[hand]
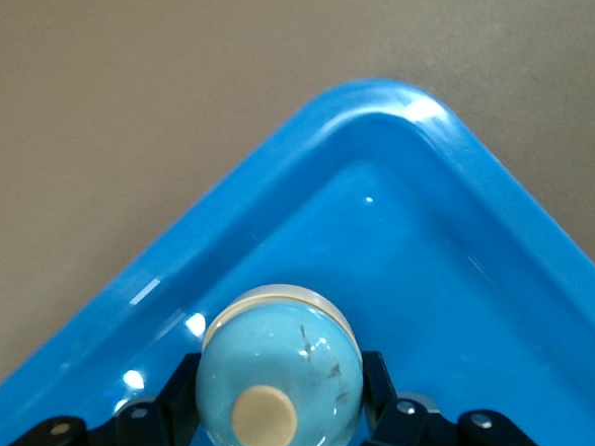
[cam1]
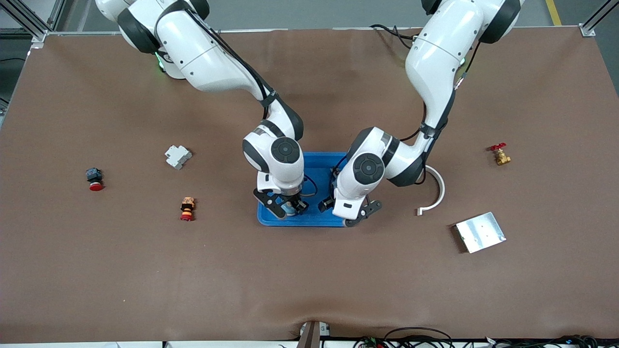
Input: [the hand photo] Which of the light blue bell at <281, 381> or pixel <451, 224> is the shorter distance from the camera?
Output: The light blue bell at <281, 381>
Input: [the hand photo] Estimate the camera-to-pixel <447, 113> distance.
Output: Roughly 139 millimetres
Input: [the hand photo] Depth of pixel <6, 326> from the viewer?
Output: Roughly 188 millimetres
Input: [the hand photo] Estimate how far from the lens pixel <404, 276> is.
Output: Roughly 169 millimetres
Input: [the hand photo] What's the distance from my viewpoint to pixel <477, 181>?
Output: Roughly 139 millimetres
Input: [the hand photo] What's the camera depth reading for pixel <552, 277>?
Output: Roughly 136 millimetres
